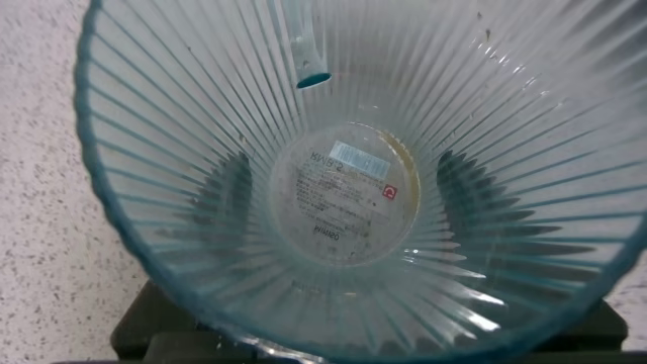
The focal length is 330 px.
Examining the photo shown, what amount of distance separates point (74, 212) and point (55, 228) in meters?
0.018

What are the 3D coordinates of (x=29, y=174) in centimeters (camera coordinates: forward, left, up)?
(23.7, 21.1, 0.5)

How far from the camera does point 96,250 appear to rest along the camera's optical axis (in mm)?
212

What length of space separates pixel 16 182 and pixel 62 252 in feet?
0.234

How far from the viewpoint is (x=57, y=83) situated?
0.815 feet

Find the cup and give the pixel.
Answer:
(344, 192)

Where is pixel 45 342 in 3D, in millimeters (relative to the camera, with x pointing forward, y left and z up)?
(207, 174, -103)

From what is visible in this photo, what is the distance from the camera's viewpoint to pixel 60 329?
0.679 ft

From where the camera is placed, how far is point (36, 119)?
0.805 ft

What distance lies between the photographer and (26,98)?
0.828 ft

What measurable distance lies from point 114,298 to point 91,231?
49 mm

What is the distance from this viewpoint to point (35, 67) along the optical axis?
256mm

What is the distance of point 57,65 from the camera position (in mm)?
252

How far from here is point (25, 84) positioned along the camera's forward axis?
256 millimetres

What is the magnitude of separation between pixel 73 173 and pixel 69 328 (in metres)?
0.103

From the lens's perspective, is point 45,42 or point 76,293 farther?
point 45,42
